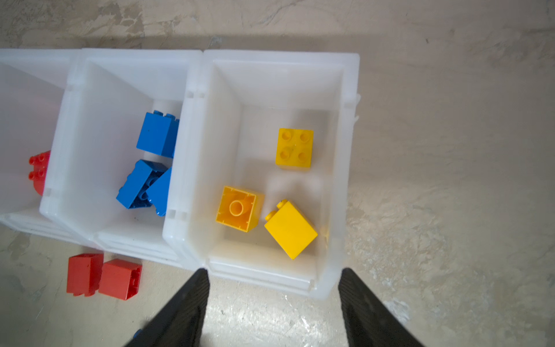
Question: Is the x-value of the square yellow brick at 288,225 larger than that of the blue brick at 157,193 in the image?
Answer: Yes

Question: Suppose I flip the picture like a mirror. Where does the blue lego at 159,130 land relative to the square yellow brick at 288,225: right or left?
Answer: Right

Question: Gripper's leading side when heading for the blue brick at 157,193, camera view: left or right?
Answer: Left

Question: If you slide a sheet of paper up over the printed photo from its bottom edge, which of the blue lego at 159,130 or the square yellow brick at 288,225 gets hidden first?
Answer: The square yellow brick

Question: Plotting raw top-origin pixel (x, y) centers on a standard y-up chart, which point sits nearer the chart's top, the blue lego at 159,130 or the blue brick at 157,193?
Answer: The blue brick

